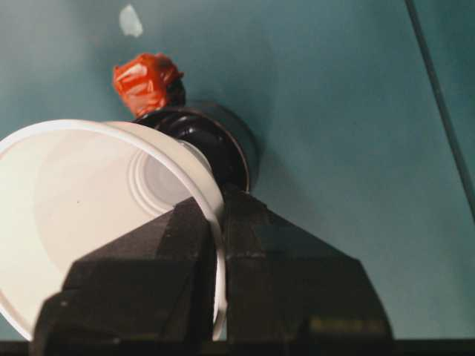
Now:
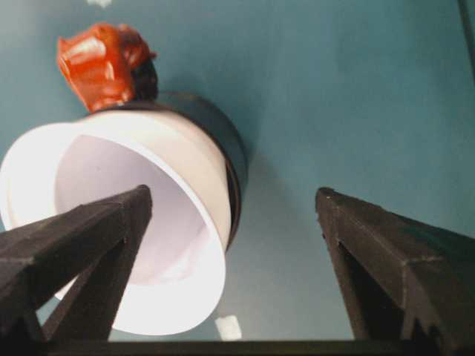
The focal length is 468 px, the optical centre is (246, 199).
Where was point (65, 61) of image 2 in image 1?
[119, 81]
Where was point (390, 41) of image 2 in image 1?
[365, 52]
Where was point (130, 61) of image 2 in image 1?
[165, 79]
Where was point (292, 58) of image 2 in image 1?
[289, 70]
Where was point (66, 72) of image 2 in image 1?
[119, 88]
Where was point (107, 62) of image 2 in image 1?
[149, 80]
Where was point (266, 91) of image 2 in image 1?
[270, 97]
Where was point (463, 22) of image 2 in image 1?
[422, 33]
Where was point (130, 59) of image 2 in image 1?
[165, 78]
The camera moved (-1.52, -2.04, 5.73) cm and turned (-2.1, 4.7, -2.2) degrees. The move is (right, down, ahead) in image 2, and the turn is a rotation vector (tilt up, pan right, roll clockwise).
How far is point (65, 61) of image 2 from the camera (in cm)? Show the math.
Match in image 1: (119, 81)
Lens distortion: small
With the camera's turn undone = (119, 81) rotated by (2.1, -4.7, 2.2) degrees = (80, 53)
Disparity in x = 80 - 65 = 15 px
Pixels from centre = 80 - 246 = -166 px
Depth = (focal length · move right - pixels from centre · move ahead) / disparity = (468 · (-1.52) - (-166) · 5.73) / 15 = (-711.36 - (-951.18)) / 15 = 239.82 / 15 = 16.0 cm
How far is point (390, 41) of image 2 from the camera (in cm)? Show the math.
Match in image 1: (365, 52)
Lens distortion: small
With the camera's turn undone = (365, 52) rotated by (2.1, -4.7, 2.2) degrees = (332, 40)
Disparity in x = 332 - 390 = -58 px
Pixels from centre = 332 - 246 = 86 px
Depth = (focal length · move right - pixels from centre · move ahead) / disparity = (468 · (-1.52) - 86 · 5.73) / (-58) = (-711.36 - 492.78) / (-58) = -1204.14 / (-58) = 20.8 cm
